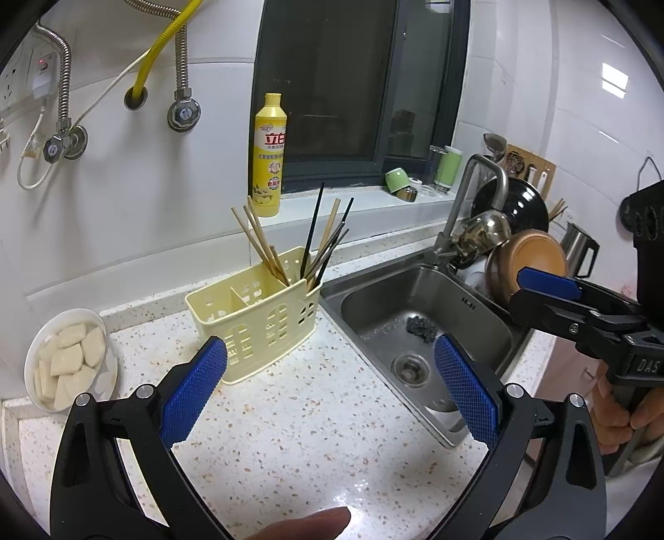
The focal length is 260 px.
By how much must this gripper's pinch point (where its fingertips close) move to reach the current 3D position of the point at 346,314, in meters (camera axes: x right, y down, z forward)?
(0.046, 0.068, 0.456)

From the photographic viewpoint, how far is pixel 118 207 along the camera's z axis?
0.286 metres

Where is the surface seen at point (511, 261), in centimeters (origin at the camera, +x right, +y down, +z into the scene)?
(42.8, -2.0, 48.2)

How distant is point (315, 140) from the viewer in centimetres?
56.2

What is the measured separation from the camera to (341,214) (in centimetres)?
57.2

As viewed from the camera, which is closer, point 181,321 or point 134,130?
point 134,130

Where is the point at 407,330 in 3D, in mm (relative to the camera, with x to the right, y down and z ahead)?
(242, 184, 733)

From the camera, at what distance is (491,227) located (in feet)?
2.038

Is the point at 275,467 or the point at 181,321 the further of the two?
the point at 181,321

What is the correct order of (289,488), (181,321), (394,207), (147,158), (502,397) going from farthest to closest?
(394,207)
(181,321)
(147,158)
(289,488)
(502,397)

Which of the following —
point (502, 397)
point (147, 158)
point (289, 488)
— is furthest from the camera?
point (147, 158)

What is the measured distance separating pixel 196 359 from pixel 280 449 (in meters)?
0.271

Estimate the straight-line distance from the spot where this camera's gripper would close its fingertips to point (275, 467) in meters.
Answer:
0.254

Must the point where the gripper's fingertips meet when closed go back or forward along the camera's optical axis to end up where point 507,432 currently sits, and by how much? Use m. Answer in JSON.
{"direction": "back", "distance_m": 0.084}

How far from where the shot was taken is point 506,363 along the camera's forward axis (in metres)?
0.421

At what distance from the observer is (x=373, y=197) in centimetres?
68.8

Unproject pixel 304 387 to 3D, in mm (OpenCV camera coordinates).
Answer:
(-34, 176, 356)

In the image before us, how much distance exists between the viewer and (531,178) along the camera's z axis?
25.98 inches

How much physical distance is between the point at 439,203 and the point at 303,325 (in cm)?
64.6

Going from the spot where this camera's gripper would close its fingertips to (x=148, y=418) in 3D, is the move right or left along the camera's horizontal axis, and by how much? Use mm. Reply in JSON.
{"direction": "left", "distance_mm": 51}

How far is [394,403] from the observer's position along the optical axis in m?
0.344

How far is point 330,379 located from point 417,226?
57.7 centimetres

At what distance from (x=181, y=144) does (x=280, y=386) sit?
0.391 metres

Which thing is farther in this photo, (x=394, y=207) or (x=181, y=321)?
(x=394, y=207)

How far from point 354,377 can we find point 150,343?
0.361 metres

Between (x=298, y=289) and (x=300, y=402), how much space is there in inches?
6.53

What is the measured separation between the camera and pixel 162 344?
14.54 inches
